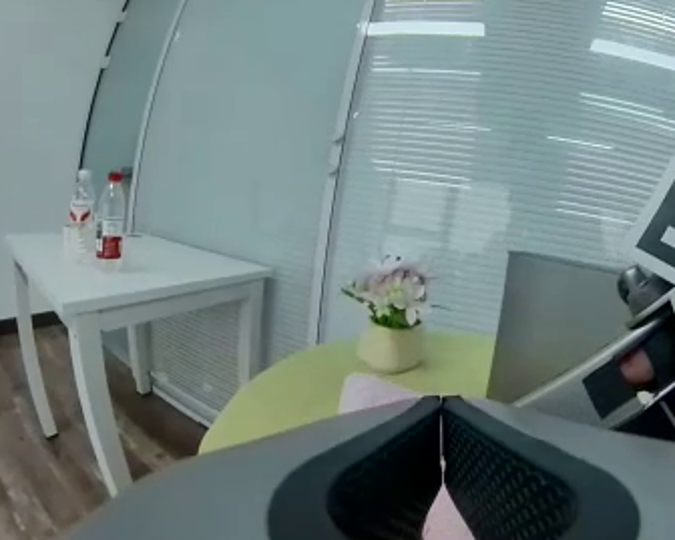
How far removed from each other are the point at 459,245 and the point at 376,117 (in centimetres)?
45.2

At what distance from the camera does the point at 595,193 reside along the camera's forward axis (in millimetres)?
571

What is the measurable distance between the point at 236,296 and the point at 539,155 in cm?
93.3

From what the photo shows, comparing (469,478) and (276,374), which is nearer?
(469,478)

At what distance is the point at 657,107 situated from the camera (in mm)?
445

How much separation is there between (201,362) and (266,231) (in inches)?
24.83

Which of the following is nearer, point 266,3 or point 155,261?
point 155,261

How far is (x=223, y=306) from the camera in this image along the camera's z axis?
1.154 metres

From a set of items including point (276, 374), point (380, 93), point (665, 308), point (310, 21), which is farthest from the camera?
point (310, 21)

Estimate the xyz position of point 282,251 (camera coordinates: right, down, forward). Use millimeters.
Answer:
(-180, -58, 1030)

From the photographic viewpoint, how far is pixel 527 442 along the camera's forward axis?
0.062 meters

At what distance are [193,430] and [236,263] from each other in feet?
2.663

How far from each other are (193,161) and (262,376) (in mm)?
1046

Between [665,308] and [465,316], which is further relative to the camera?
[465,316]

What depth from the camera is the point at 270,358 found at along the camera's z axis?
3.632ft

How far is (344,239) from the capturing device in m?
0.923

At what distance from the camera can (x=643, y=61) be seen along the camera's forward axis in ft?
1.447

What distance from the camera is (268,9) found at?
1006 mm

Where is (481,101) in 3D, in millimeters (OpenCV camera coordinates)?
(365, -466, 690)

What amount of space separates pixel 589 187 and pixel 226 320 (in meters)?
1.253

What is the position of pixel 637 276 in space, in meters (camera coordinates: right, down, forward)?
(0.172, 0.007, 0.122)

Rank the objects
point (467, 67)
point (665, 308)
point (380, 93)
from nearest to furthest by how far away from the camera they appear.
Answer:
point (665, 308), point (467, 67), point (380, 93)

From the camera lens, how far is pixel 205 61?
1.167m
